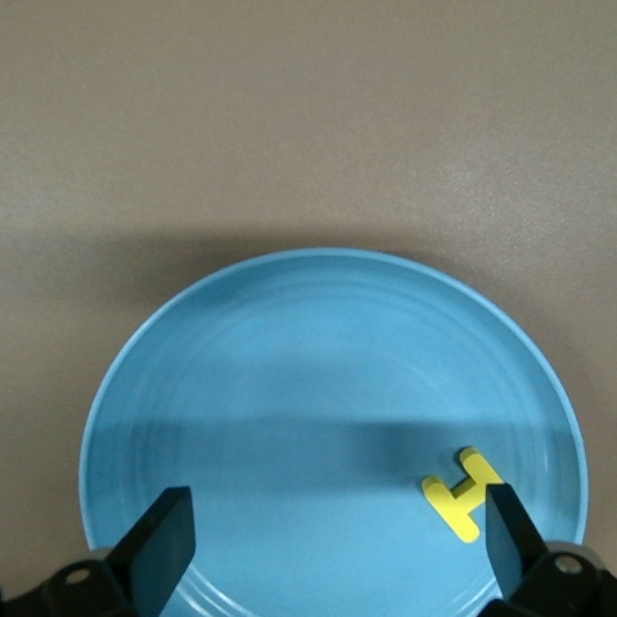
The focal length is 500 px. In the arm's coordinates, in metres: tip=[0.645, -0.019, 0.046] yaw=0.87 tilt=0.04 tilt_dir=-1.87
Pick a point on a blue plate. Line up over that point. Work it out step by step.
Blue plate: pixel (311, 379)
Going straight down, the gripper lands at: (350, 437)
Error right in the picture ≈ -0.016 m
Error up in the picture ≈ 0.026 m
Picture right, in the arm's axes = (cos(yaw), sin(yaw)) = (cos(0.87), sin(0.87)) = (0.645, 0.764)
Picture up, in the arm's axes = (-sin(yaw), cos(yaw)) = (-0.764, 0.645)
Move = error right · picture right + error up · picture up = -0.016 · (0.645, 0.764) + 0.026 · (-0.764, 0.645) = (-0.030, 0.005) m
Target = tip + move = (0.645, -0.019) + (-0.030, 0.005) = (0.615, -0.014) m
Distance to move = √((-0.030)² + 0.005²) = 0.030 m
Lined up before the move (within 0.02 m)? 0.030 ≥ 0.02, so no
